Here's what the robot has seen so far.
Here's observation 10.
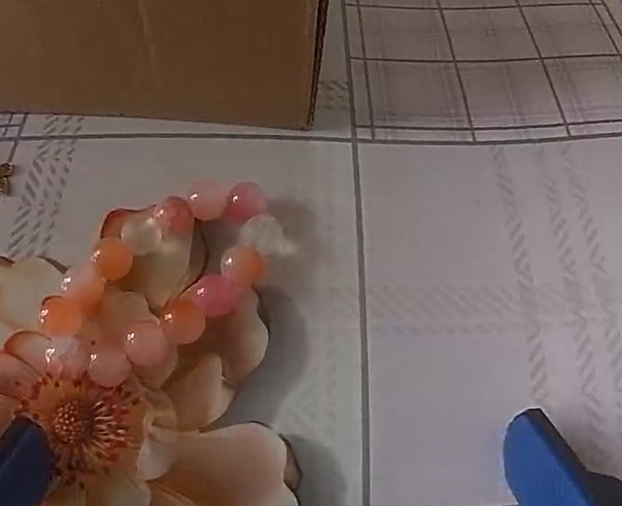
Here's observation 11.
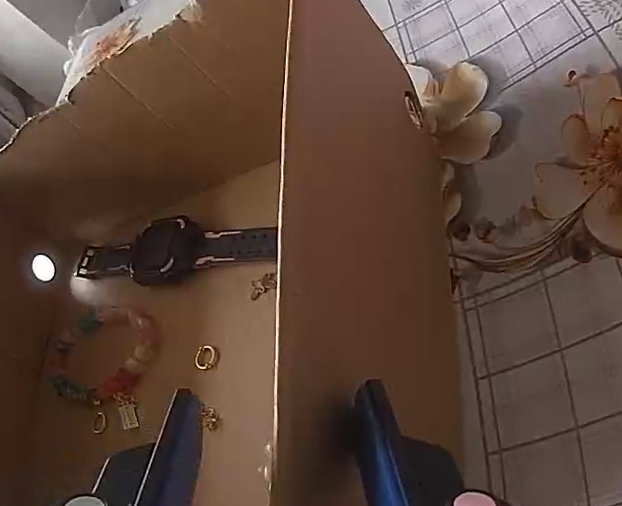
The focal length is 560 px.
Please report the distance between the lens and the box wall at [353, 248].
It's roughly 15.1 cm from the lens.
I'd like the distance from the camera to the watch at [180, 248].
I'd estimate 31.0 cm.
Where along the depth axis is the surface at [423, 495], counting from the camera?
The camera is 8.0 cm from the surface at [423, 495].
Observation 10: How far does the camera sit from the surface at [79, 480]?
That's 10.6 cm.
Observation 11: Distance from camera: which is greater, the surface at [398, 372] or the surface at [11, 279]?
The more distant is the surface at [11, 279].
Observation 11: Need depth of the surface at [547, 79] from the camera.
Estimated at 23.3 cm.
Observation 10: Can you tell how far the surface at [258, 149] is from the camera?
15.0 cm or so.
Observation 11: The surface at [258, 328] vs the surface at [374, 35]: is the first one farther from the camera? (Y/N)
Y.
